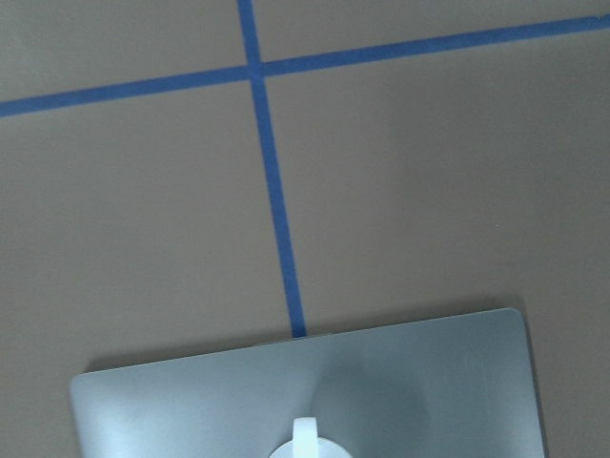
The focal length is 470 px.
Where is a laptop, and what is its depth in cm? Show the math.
Position in the image: (192, 411)
Endpoints: (72, 383), (534, 383)
Apparent size = 534 - 72 = 462 px
Real size ≈ 33.5 cm
Distance from the camera = focal length * real size / apparent size = 470 * 33.5 / 462 = 34.1 cm
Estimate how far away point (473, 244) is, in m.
0.333
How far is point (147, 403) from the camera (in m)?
0.335
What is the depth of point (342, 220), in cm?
33.6
